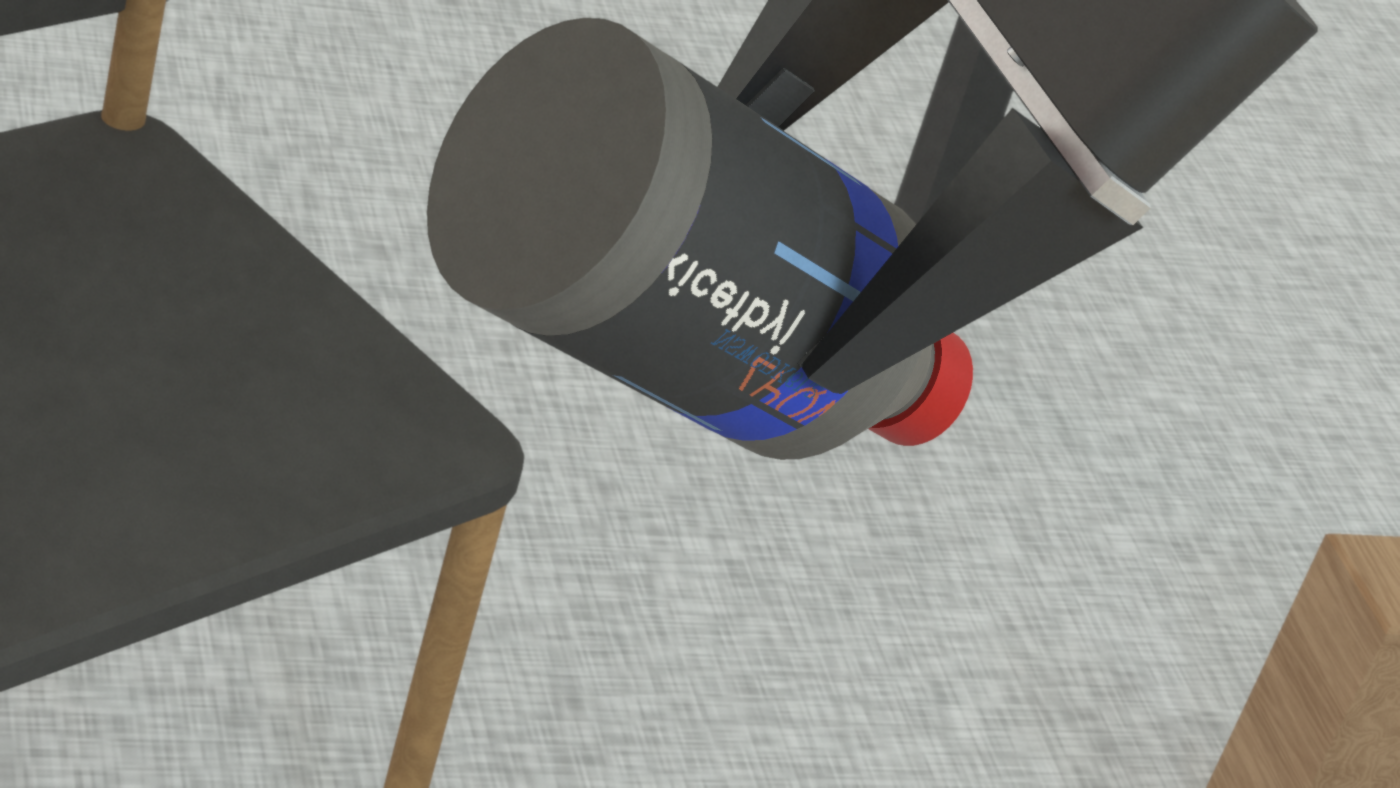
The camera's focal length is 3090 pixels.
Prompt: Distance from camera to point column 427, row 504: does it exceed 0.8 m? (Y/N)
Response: Y.

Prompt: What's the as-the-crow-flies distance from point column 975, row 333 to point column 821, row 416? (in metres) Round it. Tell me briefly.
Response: Approximately 2.3 m.

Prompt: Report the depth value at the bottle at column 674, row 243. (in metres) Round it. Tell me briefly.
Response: About 0.6 m.

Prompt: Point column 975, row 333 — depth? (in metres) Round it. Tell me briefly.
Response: I'd estimate 2.9 m.

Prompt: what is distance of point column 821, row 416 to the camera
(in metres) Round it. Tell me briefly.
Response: It's about 0.7 m away.

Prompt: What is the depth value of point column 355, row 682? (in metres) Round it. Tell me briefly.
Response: Roughly 2.3 m from the viewpoint.

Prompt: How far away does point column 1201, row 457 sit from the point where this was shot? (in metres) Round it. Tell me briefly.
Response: I'd say 2.8 m.

